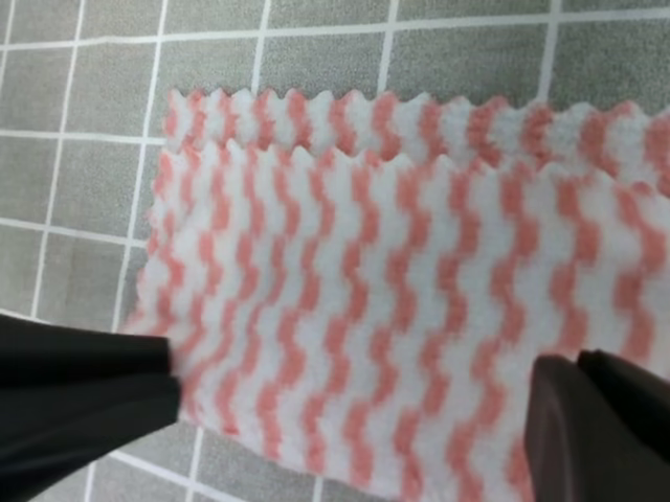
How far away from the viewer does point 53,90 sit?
0.887 feet

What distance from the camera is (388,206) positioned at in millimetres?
183

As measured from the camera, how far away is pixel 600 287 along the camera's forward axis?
13.6cm

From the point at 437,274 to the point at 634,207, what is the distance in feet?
0.159

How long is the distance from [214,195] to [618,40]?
0.428 ft

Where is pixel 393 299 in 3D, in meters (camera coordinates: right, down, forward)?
(0.018, 0.008, 0.162)

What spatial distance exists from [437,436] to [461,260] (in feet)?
0.139

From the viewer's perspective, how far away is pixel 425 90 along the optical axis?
7.31 inches

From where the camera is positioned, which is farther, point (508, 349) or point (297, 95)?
point (297, 95)

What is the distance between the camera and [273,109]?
212mm

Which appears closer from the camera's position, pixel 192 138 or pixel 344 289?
pixel 344 289

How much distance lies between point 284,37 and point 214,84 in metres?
0.031

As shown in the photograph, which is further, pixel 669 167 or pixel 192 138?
pixel 192 138

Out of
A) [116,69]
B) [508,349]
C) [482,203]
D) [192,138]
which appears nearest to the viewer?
[508,349]

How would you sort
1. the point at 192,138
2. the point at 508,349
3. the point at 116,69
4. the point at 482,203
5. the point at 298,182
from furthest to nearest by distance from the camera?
the point at 116,69 → the point at 192,138 → the point at 298,182 → the point at 482,203 → the point at 508,349

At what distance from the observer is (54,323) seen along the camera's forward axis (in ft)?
0.869

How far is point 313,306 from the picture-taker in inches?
7.00

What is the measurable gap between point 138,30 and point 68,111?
4.7 centimetres

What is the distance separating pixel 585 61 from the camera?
0.164 m

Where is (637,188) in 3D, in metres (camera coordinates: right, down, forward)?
(0.075, -0.019, 0.154)

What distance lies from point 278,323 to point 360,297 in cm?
3.0

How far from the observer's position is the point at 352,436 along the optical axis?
15.4cm

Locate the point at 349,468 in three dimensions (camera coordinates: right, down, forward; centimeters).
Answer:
(0.6, 4.9, 15.7)
